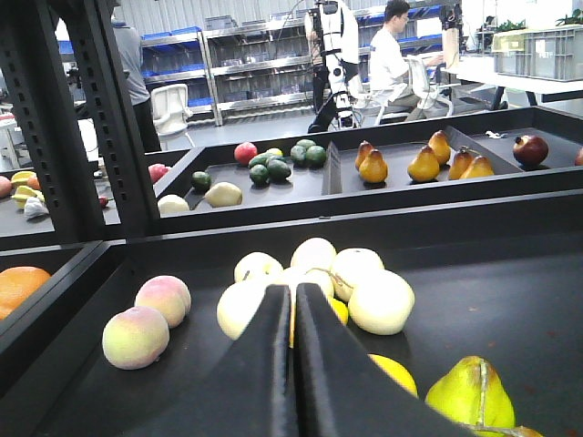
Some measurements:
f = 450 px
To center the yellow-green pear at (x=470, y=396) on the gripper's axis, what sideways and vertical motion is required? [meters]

right 0.154 meters, down 0.218 meters

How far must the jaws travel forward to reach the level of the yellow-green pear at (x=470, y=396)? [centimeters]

19.6 centimeters

